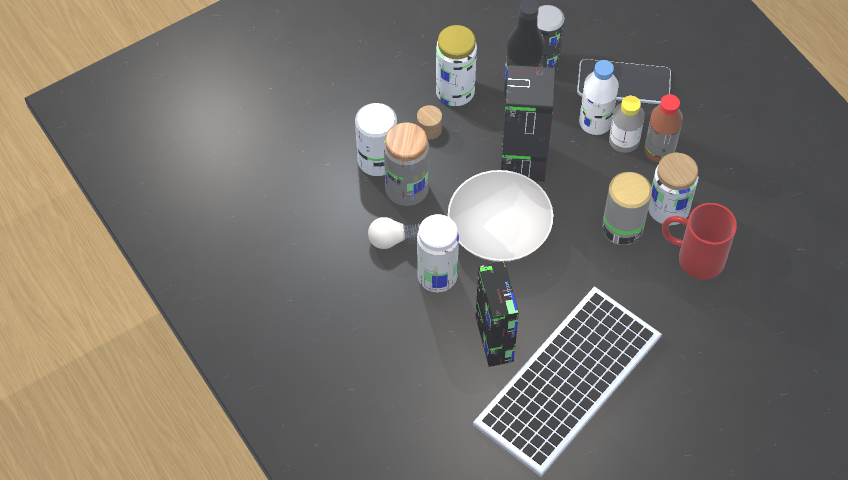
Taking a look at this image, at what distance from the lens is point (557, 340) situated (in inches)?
101.20

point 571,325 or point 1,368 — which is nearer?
point 571,325

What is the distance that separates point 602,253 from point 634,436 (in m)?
0.32

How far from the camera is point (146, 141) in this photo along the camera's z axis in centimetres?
277.2

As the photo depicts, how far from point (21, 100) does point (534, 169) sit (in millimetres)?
1443

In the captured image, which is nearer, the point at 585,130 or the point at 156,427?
the point at 585,130

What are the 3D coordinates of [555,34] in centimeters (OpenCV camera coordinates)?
(21.4, -33.5, 273.7)

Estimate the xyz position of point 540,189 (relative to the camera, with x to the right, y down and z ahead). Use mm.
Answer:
(185, -80, 2672)

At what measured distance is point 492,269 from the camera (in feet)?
8.09

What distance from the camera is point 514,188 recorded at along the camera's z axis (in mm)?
2700

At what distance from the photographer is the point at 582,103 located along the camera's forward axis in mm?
2740

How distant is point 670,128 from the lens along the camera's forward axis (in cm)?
266.9

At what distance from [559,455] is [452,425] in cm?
16.6

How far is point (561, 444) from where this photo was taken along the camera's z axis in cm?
248.8

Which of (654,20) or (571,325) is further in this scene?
(654,20)

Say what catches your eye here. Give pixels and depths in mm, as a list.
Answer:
- box (496,313): 2428 mm
- jar (673,187): 2594 mm

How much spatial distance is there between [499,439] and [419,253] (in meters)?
0.31

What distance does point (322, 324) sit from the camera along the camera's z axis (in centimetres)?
260.3
